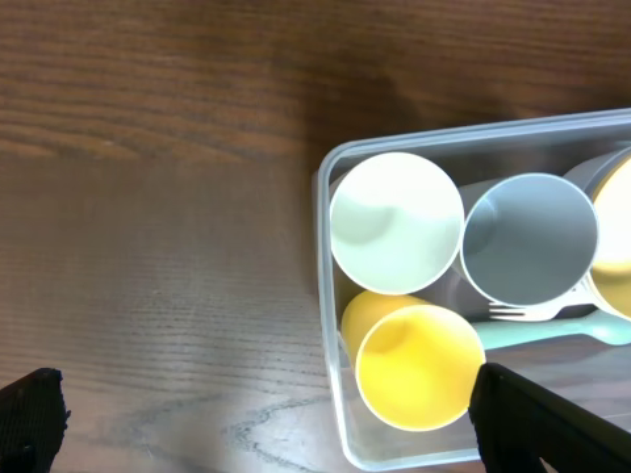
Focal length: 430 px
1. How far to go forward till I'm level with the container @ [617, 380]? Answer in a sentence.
The along-axis distance from the fingertips to the container @ [617, 380] works out to 19.2 centimetres.
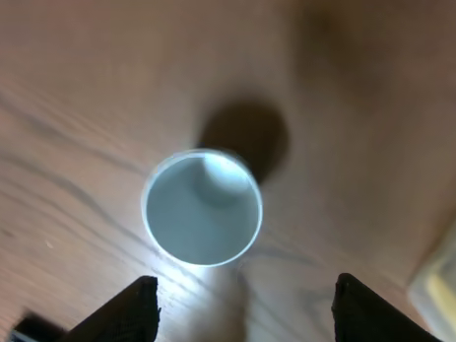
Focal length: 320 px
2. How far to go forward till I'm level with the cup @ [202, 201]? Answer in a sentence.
The along-axis distance from the fingertips to the cup @ [202, 201] works out to 17.9 centimetres.
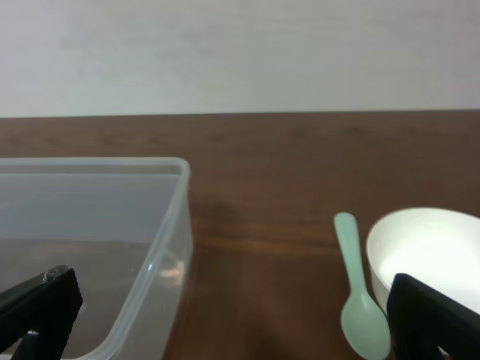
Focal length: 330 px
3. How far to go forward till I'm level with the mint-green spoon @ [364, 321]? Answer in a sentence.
The along-axis distance from the fingertips to the mint-green spoon @ [364, 321] works out to 10.4 centimetres.
